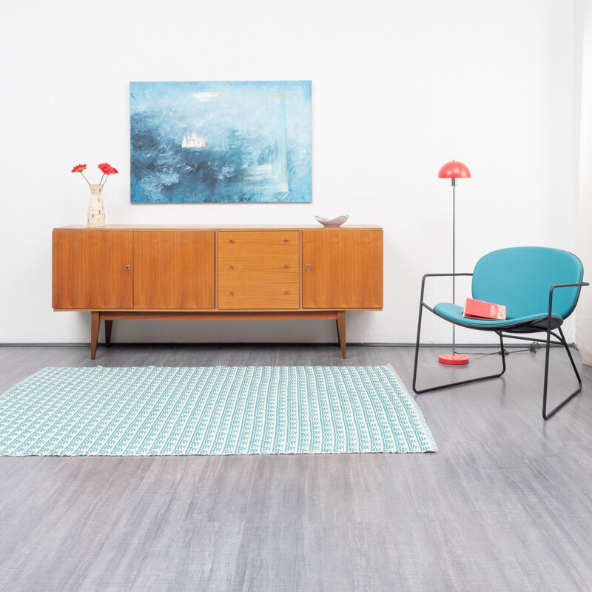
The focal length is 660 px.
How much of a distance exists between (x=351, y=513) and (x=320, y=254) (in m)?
2.42

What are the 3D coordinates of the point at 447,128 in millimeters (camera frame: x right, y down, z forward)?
(1055, -1169, 4605)

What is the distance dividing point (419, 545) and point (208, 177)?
3.34 m

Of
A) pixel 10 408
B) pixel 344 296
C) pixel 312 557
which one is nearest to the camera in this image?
pixel 312 557

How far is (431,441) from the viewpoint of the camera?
264 cm

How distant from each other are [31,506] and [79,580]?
535mm

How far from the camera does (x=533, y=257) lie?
364 cm

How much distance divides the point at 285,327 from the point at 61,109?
7.19 ft

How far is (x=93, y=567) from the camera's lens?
66.9 inches

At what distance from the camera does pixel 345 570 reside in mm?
1682

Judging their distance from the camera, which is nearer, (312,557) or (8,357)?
(312,557)

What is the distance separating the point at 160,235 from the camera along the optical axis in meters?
4.23

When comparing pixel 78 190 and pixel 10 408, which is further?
pixel 78 190

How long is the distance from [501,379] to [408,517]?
77.7 inches

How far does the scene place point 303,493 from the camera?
2.16m

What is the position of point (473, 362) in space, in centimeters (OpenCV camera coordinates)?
(114, 43, 424)

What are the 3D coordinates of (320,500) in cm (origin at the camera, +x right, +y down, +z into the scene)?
(8, 65, 211)

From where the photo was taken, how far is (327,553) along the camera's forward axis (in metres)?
1.77

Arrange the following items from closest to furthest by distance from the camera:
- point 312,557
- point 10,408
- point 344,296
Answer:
point 312,557
point 10,408
point 344,296

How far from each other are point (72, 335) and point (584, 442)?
11.5ft

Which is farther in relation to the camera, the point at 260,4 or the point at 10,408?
the point at 260,4

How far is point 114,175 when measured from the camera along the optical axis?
4668mm

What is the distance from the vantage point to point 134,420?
9.62ft
